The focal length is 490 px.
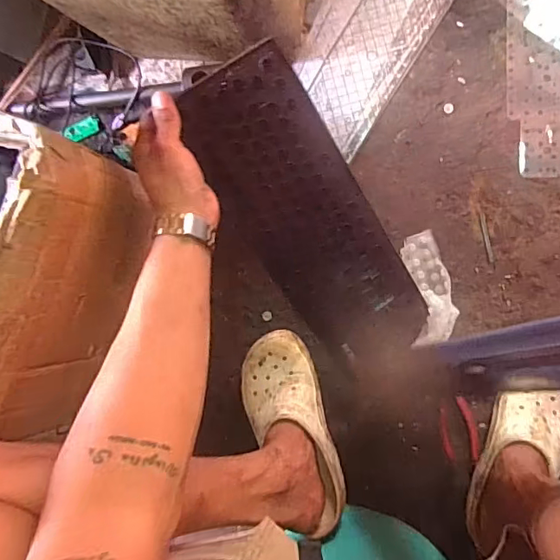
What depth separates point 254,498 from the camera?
57.3 cm

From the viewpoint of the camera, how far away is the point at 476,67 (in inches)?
26.26

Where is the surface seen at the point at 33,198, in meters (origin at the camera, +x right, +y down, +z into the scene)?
(-0.193, -0.069, 0.421)

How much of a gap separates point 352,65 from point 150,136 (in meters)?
0.371

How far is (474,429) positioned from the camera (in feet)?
2.178

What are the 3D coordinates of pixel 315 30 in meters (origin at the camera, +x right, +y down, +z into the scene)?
(0.057, -0.382, 0.714)

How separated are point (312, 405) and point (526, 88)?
54.5cm

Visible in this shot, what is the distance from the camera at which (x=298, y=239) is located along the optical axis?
0.589m

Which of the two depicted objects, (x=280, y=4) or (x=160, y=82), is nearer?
(x=280, y=4)

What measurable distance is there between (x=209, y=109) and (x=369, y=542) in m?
0.562

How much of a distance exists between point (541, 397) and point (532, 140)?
0.358 meters

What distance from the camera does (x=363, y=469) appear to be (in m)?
0.725

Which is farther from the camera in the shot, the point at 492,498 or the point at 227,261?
the point at 227,261

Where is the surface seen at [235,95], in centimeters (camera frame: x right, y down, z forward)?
(-4.3, -19.5, 50.8)

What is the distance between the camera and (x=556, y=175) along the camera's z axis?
64.4cm

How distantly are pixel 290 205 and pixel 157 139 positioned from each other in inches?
6.50

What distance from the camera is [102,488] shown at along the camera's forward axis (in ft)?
1.143

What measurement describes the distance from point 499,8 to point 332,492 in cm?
71.7

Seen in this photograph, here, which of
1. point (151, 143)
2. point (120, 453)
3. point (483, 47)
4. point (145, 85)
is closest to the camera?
point (120, 453)

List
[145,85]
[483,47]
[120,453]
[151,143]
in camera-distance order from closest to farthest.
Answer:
[120,453], [151,143], [483,47], [145,85]

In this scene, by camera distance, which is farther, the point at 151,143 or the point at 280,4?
the point at 280,4

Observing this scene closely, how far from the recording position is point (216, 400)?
777 mm

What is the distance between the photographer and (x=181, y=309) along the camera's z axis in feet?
1.384
